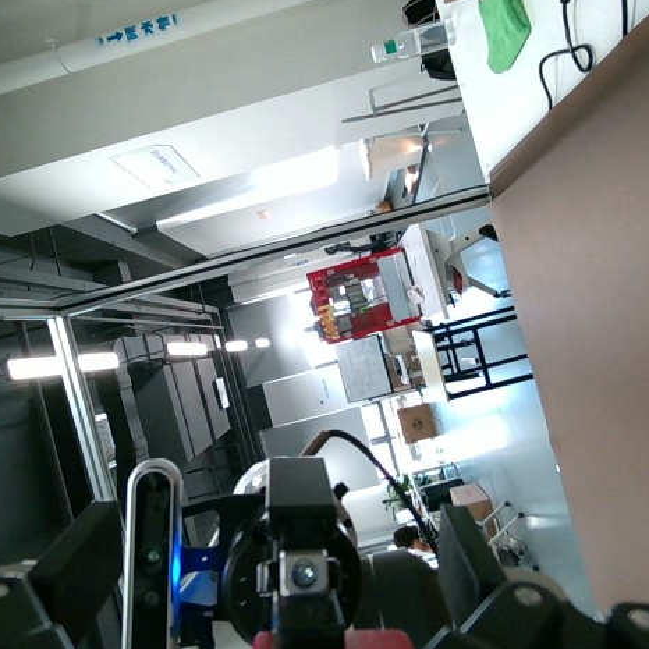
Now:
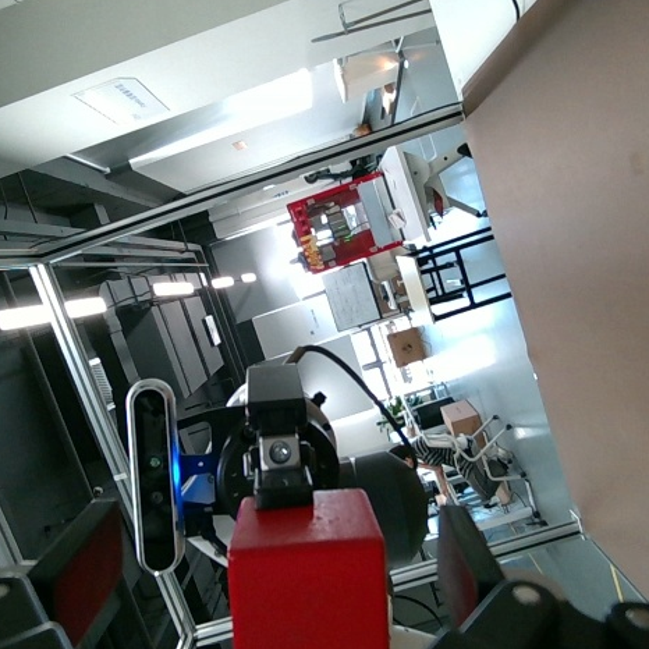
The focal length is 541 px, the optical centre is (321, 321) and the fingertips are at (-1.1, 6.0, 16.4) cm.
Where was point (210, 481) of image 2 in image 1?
[213, 578]
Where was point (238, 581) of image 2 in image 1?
out of view
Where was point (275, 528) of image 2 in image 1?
out of view
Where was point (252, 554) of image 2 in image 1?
out of view
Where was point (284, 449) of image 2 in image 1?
[310, 569]
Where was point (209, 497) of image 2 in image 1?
[210, 598]
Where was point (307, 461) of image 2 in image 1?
[334, 583]
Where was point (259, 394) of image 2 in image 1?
[283, 496]
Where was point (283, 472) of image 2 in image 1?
[307, 600]
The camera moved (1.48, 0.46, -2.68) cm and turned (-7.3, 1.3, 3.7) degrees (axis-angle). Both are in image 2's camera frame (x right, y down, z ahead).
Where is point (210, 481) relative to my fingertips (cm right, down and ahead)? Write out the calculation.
Match in image 1: (213, 578)
Lens distortion: small
With the camera's turn undone = (213, 578) rotated by (7.3, -1.3, -3.7) degrees = (220, 505)
Parallax in y = 505 - 481 = 24 px
Pixels from centre = 505 - 321 = 184 px
Depth = (focal length * move down - pixels from centre * move ahead) / parallax = (541 * 0.46 - 184 * (-2.68)) / 24 = (248.86 - (-493.12)) / 24 = 741.98 / 24 = 30.9 cm
Right of the camera = (x - centre x) * depth / focal length = (210 - 321) * 30.9 / 541 = -6.3 cm
Down from the camera = (y - centre y) * depth / focal length = (481 - 321) * 30.9 / 541 = 9.1 cm
Offset = (right, down, depth) - fingertips = (-6.3, 9.1, 30.9) - (-1.1, 6.0, 16.4) = (-5.2, 3.1, 14.5) cm
If I closed now, would that point be between the fingertips? no
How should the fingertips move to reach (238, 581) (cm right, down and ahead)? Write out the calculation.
Match in image 1: out of view, so can't triangulate
Depth by eye ≈ 15.6 cm
Right of the camera = (x - centre x) * depth / focal length = (238 - 321) * 15.6 / 541 = -2.4 cm
Down from the camera = (y - centre y) * depth / focal length = (581 - 321) * 15.6 / 541 = 7.5 cm
Offset = (right, down, depth) - fingertips = (-2.4, 7.5, 15.6) - (-1.1, 6.0, 16.4) = (-1.3, 1.5, -0.8) cm
If I closed now, would that point be between the fingertips? maybe
